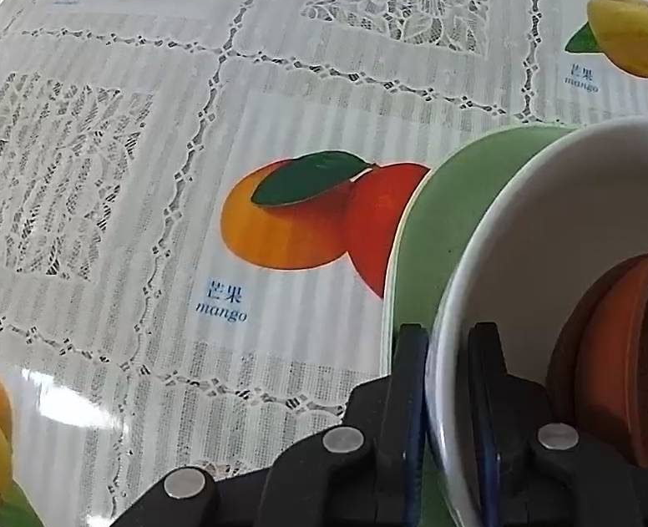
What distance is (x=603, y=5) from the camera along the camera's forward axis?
0.670ft

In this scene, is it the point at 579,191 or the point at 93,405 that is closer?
the point at 579,191

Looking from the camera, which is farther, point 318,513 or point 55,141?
point 55,141

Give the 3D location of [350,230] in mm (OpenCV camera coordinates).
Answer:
(9, -11, 171)

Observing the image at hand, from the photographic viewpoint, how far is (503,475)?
2.79 inches

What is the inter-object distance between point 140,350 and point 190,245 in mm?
38

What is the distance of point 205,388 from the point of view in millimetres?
154

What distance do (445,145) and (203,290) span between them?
10.0 cm

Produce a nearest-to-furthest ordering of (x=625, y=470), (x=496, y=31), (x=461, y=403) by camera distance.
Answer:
(x=625, y=470)
(x=461, y=403)
(x=496, y=31)

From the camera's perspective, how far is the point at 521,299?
0.111 meters

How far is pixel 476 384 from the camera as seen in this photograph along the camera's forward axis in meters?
0.086

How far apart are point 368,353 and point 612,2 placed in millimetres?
210

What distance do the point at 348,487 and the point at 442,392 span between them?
2.3cm

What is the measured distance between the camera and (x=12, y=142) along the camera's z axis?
0.594 ft

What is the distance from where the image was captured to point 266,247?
169 millimetres

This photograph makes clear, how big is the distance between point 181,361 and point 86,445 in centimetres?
4.4

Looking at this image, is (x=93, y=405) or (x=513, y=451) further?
(x=93, y=405)

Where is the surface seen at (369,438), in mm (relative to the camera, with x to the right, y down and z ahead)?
(7, 29, 82)

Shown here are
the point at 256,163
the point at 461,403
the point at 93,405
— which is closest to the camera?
the point at 461,403

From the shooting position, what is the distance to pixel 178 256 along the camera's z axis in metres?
0.167

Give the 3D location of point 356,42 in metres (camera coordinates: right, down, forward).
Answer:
(0.010, -0.090, 0.197)

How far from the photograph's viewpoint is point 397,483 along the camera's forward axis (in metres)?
0.076
